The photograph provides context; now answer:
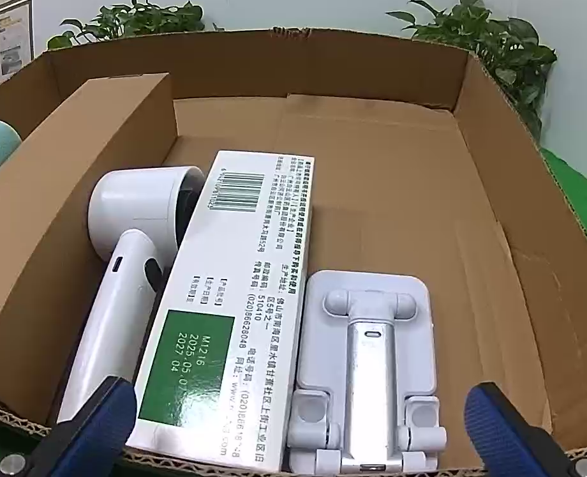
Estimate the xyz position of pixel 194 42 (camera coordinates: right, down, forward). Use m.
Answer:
(-0.096, -0.192, 0.340)

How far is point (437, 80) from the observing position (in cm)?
34.6

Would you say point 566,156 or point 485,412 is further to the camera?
point 566,156

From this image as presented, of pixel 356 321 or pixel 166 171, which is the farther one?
pixel 166 171

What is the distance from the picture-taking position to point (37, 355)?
145mm

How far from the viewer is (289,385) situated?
0.14 m

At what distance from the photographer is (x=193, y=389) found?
137 mm

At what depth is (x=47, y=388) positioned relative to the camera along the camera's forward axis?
5.89 inches

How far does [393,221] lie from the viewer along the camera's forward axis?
252 millimetres

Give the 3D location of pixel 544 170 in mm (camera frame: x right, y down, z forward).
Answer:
(147, -43, 195)

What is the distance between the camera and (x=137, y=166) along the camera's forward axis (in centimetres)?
24.8

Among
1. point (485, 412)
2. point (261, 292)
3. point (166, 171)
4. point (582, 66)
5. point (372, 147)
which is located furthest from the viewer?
point (582, 66)

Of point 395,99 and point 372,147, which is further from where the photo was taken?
point 395,99

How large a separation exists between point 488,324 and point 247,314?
13.4 cm

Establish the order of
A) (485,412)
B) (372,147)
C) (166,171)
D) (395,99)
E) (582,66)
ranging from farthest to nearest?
(582,66), (395,99), (372,147), (166,171), (485,412)

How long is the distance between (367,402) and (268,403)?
0.135ft

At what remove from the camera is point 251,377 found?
0.14 m

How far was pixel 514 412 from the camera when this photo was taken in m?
0.08

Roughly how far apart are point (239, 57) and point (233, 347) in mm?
296

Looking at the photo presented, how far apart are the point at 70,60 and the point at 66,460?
0.42 metres

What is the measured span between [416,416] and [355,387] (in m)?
0.03

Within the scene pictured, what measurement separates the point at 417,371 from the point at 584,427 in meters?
0.09

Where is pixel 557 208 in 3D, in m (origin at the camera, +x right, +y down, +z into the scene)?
(0.144, -0.019, 0.179)
